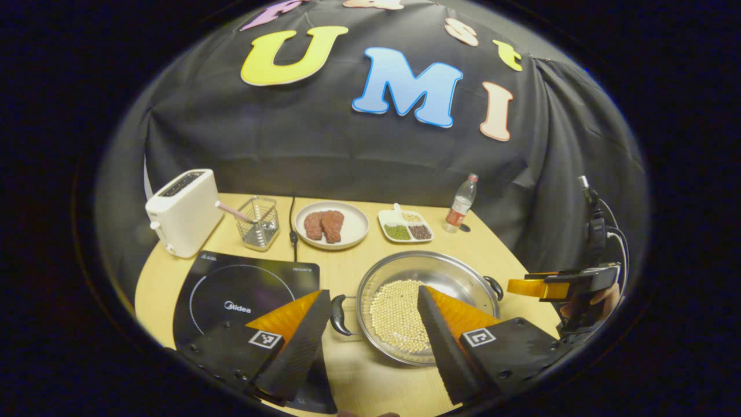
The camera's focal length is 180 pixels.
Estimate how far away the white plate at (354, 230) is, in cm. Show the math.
Physical size ~ 22.0 cm
Opposite edges: (294, 225), (369, 225)
Size in the image = 369 - 294 = 75 px
Depth = focal length * physical size / size in the image = 180 * 22.0 / 75 = 52.8 cm
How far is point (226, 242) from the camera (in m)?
0.382
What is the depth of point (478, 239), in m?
0.595
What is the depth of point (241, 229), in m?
0.363
